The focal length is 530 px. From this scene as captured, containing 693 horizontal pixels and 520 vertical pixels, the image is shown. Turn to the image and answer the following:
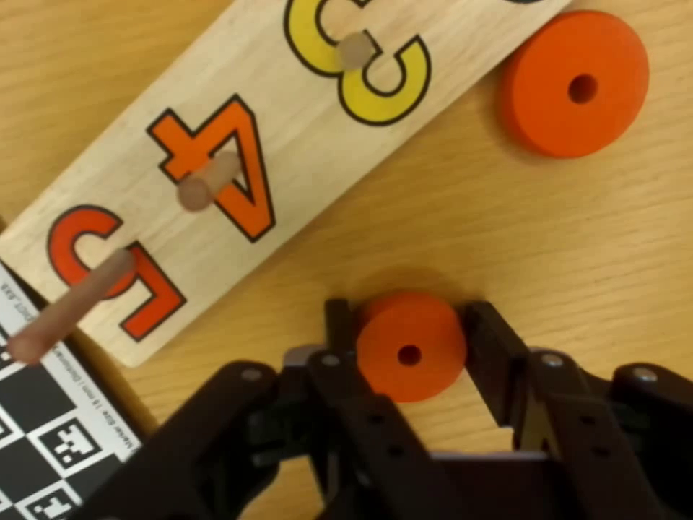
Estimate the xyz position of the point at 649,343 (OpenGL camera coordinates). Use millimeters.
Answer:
(100, -28, -181)

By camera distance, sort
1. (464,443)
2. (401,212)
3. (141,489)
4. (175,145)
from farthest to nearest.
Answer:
(464,443) → (401,212) → (175,145) → (141,489)

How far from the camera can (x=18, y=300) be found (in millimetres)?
151

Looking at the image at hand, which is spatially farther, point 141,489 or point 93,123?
point 93,123

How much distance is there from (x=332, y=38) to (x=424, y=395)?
0.353ft

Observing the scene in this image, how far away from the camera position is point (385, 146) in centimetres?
14.0

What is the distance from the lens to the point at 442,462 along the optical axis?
0.096 m

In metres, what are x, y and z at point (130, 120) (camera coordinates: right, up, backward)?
(-0.055, 0.036, -0.132)

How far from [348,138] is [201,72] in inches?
1.58

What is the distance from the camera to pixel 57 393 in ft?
0.529

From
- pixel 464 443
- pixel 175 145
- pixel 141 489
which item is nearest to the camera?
pixel 141 489

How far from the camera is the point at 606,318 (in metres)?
0.177

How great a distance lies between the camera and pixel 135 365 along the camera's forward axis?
0.513ft

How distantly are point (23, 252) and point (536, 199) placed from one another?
14.8 centimetres

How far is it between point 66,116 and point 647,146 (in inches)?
6.48

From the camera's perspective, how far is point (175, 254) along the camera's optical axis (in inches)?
5.72

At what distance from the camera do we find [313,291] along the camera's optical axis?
16.5 centimetres

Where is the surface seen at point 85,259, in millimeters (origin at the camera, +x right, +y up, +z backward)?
(-73, 0, -144)

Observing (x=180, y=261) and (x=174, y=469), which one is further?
(x=180, y=261)

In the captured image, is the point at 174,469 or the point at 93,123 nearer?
the point at 174,469

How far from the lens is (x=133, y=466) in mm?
88

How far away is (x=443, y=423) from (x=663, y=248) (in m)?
0.089

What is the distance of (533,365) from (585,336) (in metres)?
0.062
